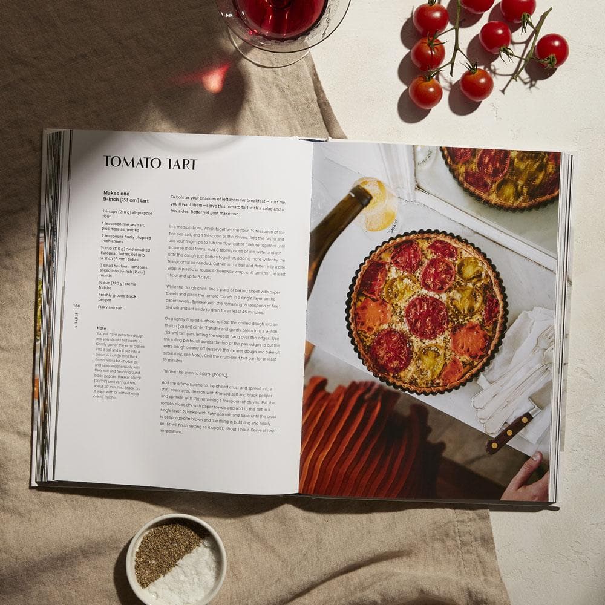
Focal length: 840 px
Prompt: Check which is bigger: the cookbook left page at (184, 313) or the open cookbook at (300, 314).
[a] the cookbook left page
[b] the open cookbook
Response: b

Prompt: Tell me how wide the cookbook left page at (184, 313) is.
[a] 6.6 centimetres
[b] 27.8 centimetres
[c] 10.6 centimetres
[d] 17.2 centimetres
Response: d

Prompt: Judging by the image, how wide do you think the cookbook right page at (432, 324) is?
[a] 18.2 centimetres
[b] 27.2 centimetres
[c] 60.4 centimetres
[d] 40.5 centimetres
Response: a

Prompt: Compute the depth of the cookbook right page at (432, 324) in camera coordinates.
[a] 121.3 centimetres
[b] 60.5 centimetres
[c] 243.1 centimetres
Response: b

